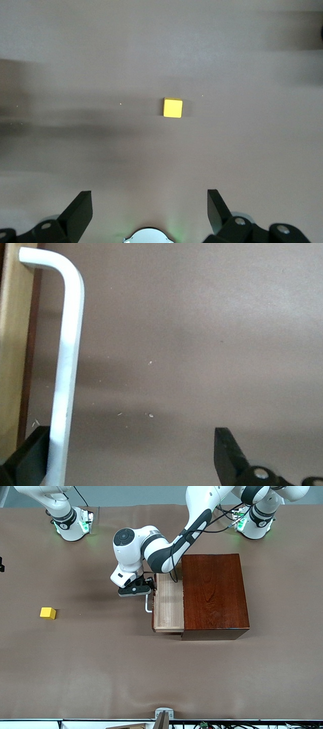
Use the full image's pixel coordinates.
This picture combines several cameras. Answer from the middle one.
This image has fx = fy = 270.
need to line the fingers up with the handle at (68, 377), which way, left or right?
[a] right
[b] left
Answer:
b
